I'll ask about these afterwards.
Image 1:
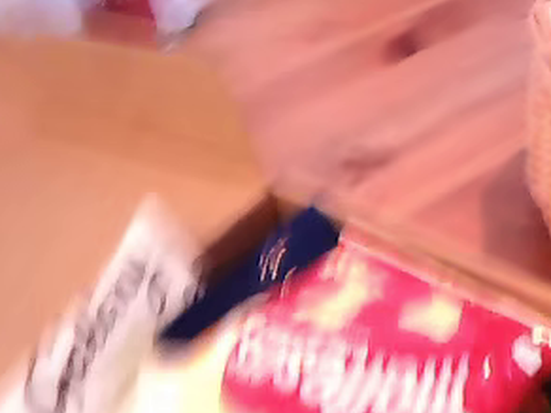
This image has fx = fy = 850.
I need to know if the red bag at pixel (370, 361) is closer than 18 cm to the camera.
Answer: No
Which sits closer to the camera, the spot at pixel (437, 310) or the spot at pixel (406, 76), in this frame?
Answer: The spot at pixel (437, 310)
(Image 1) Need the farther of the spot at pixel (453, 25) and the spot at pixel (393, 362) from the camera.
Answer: The spot at pixel (453, 25)
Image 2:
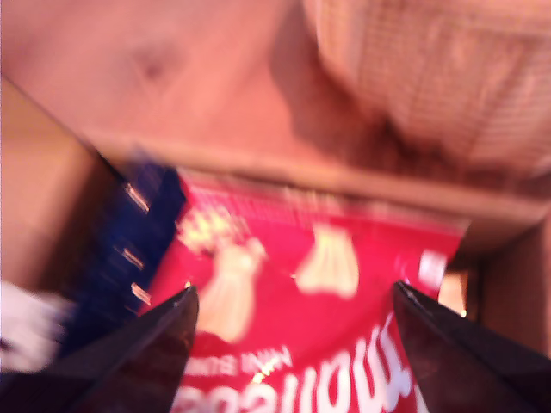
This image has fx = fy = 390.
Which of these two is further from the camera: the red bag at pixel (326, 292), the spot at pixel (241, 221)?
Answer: The spot at pixel (241, 221)
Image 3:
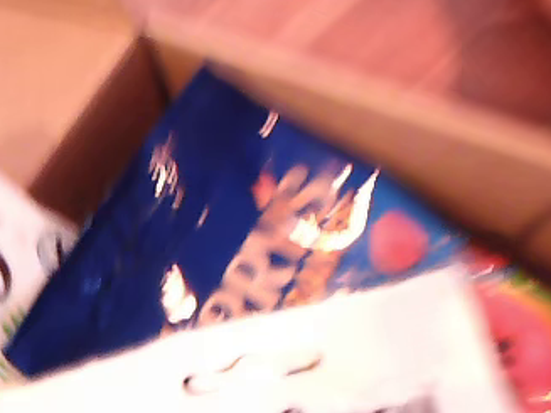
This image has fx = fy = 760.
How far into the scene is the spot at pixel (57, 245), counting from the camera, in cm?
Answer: 19.2 cm
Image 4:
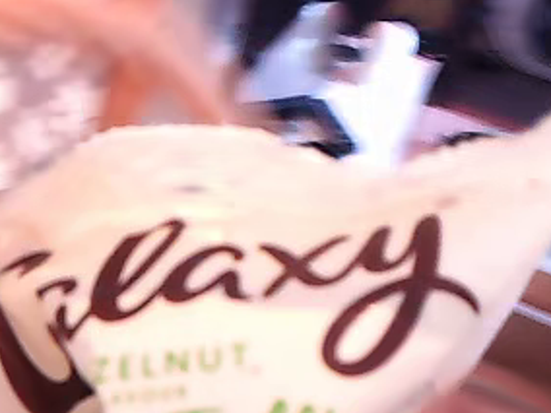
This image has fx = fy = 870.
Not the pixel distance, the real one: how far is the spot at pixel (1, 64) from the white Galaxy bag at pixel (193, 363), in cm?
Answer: 45.5 cm
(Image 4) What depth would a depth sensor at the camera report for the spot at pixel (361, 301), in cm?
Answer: 10.4 cm
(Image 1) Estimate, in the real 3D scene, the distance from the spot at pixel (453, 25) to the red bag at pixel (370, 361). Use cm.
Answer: 38.7 cm
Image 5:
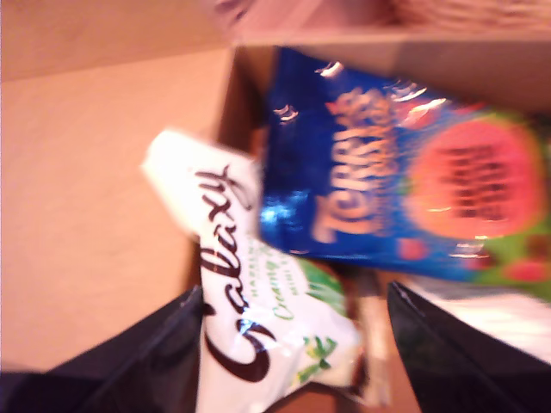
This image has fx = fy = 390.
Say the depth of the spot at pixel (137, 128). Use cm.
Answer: 19.3 cm
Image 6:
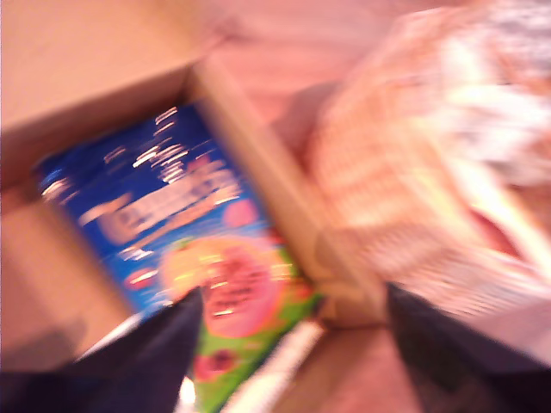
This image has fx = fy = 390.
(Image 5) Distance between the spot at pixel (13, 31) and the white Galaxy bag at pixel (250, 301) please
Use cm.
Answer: 19.8 cm
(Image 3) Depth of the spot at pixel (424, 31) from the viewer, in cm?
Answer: 30.1 cm
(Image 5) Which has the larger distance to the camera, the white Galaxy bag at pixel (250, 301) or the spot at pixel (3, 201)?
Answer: The spot at pixel (3, 201)
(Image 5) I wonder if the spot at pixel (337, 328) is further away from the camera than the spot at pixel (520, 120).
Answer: No
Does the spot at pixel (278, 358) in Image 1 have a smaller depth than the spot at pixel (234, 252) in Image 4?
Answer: No
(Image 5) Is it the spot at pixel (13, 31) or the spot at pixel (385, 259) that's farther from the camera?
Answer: The spot at pixel (13, 31)
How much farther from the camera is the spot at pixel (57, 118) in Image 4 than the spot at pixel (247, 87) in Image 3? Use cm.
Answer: 28.6 cm
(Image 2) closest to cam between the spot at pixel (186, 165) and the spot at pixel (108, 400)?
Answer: The spot at pixel (108, 400)
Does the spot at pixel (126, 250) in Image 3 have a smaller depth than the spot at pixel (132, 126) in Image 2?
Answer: Yes
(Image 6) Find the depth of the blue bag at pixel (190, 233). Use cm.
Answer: 23.4 cm
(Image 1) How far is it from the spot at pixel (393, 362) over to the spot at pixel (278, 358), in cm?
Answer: 4.8 cm
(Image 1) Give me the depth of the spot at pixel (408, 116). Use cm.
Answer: 56.9 cm
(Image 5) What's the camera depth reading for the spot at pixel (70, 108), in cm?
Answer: 20.5 cm
